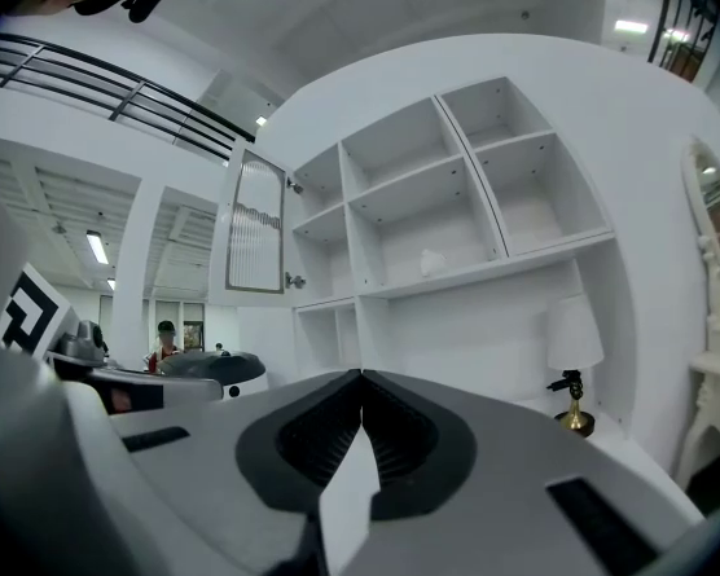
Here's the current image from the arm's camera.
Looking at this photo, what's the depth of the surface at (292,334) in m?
1.167 m
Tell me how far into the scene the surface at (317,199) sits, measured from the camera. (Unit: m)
0.985 m
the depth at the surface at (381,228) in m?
0.840 m
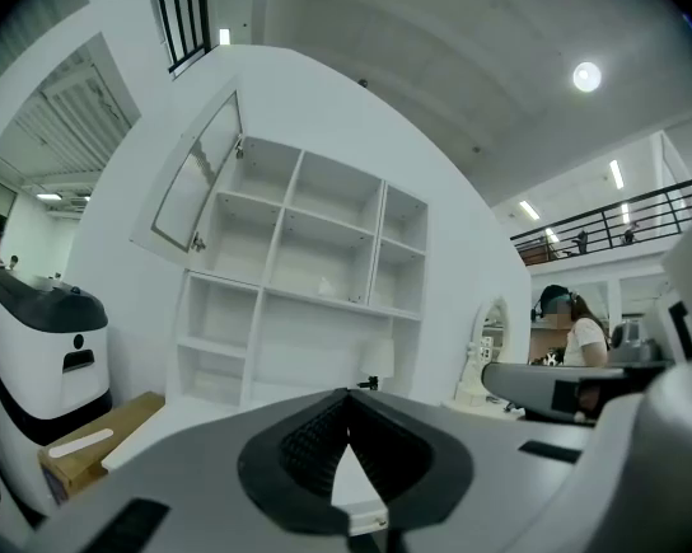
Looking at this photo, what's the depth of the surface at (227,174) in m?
0.702 m
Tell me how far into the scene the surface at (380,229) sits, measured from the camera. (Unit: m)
0.864 m
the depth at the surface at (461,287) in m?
1.330 m
